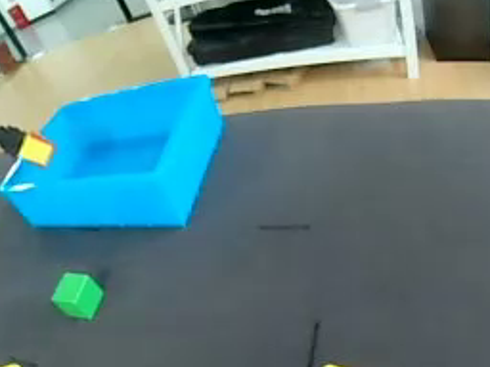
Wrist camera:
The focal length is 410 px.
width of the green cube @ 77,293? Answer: I'd estimate 4.2 centimetres.
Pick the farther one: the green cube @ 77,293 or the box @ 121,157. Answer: The box is the farther one.
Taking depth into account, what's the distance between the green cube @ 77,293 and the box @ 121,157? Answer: They're about 22.5 centimetres apart.
